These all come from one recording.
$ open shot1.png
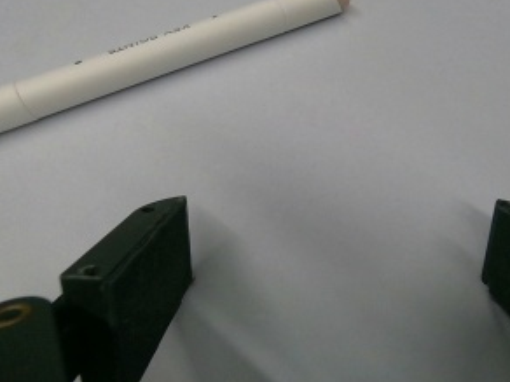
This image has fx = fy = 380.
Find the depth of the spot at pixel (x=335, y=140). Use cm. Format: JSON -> {"estimate_cm": 12.0}
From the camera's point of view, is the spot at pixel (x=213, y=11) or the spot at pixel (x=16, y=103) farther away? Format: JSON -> {"estimate": "spot at pixel (x=213, y=11)"}
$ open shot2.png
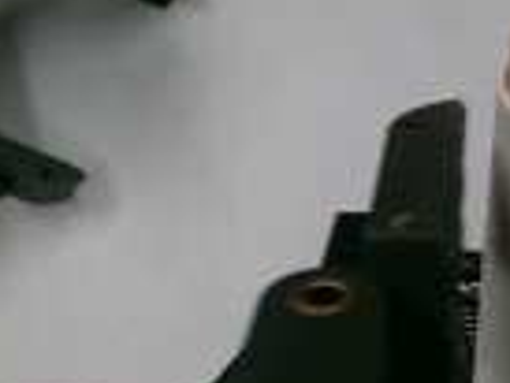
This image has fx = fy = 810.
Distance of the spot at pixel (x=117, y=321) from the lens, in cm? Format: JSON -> {"estimate_cm": 26.5}
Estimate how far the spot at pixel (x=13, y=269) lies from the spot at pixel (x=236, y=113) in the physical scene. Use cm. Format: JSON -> {"estimate_cm": 8.6}
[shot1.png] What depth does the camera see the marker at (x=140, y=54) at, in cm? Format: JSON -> {"estimate_cm": 13.2}
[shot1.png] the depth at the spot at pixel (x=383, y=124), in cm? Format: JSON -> {"estimate_cm": 12.1}
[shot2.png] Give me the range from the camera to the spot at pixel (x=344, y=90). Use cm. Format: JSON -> {"estimate_cm": 28.5}
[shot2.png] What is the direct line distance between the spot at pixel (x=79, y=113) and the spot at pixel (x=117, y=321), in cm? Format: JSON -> {"estimate_cm": 8.7}
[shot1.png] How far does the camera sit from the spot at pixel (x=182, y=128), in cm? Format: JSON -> {"estimate_cm": 12.8}
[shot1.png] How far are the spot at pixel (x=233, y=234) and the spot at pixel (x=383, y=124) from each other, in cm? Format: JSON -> {"estimate_cm": 6.0}
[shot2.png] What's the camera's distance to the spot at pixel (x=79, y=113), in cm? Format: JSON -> {"estimate_cm": 31.6}
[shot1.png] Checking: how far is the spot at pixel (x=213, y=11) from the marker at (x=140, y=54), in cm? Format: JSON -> {"estimate_cm": 4.2}
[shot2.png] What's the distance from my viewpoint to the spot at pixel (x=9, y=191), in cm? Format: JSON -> {"estimate_cm": 28.3}
